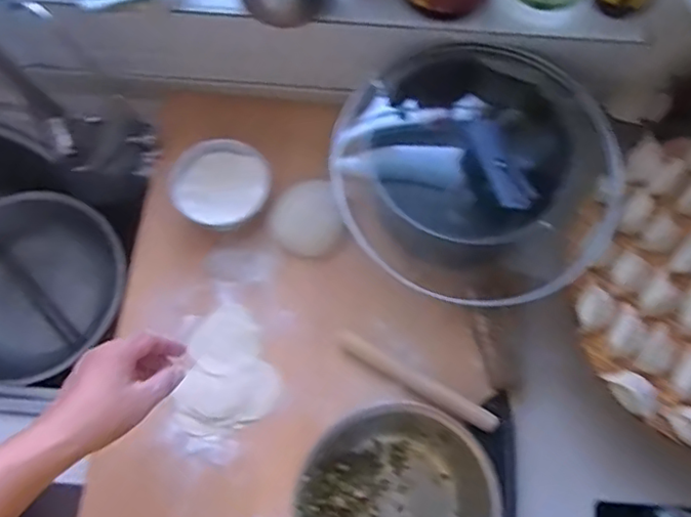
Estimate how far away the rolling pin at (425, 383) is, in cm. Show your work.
Opposite edges: (338, 339), (497, 428)
Real span ≈ 22.3 cm
Span in pixels = √((497 - 338)² + (428 - 339)²) = 182 px
Focal length ≈ 620 px
Depth = focal length × real span / span in pixels = 620 × 22.3 / 182 = 76.0 cm
